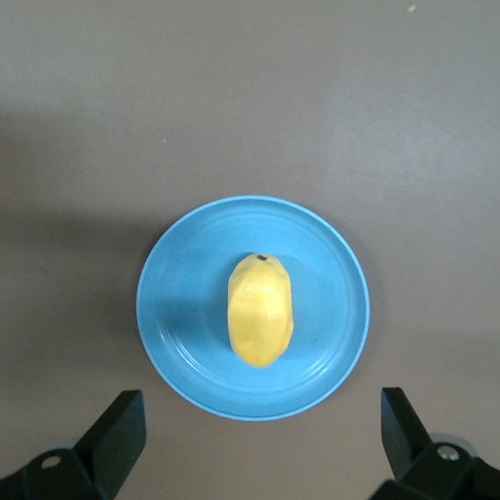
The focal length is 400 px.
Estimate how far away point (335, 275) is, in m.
0.34
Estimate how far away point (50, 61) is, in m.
0.33
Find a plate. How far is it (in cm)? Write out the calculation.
Position in the image: (181, 292)
Edges: (136, 308), (369, 308)
Apparent span = 369 - 136 = 233 px
True span ≈ 19.6 cm
Depth = focal length × true span / apparent span = 400 × 19.6 / 233 = 33.6 cm
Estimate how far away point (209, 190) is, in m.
0.34
